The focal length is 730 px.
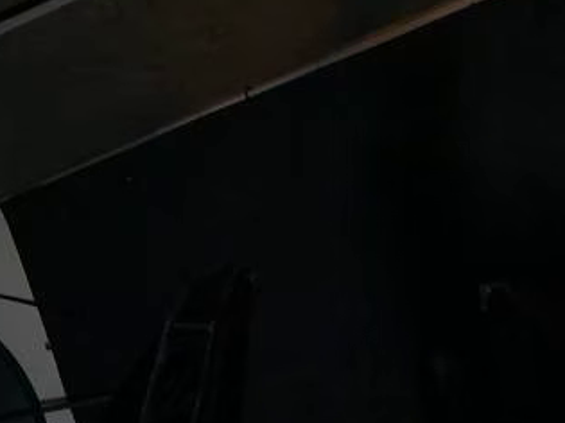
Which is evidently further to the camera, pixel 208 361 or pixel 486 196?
pixel 486 196

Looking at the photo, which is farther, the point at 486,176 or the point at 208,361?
the point at 486,176

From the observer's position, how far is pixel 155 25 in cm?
42.1

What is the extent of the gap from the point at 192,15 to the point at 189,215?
0.897 feet

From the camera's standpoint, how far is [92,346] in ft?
2.21

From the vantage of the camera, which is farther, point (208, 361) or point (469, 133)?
point (469, 133)

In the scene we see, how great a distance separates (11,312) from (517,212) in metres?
0.47

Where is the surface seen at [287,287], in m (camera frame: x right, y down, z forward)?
(0.005, 0.068, 0.652)

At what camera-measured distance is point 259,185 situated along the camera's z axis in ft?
2.18

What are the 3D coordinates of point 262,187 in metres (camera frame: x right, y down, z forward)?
(-0.018, -0.022, 0.663)

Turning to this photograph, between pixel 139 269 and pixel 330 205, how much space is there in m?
0.18

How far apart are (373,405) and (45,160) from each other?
0.35m

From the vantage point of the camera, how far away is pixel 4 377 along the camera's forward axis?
67.7cm

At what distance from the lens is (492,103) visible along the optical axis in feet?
2.11

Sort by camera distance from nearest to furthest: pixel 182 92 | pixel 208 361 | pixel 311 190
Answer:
1. pixel 208 361
2. pixel 182 92
3. pixel 311 190

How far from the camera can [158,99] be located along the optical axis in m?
0.56

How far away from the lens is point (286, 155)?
0.66 meters

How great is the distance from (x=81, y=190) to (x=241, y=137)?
0.16 metres

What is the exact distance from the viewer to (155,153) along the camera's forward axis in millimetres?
676

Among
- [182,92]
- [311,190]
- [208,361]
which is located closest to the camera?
[208,361]

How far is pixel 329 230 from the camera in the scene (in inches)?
25.68

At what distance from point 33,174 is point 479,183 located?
0.39 m

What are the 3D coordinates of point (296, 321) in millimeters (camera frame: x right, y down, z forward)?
(13, 98, 649)
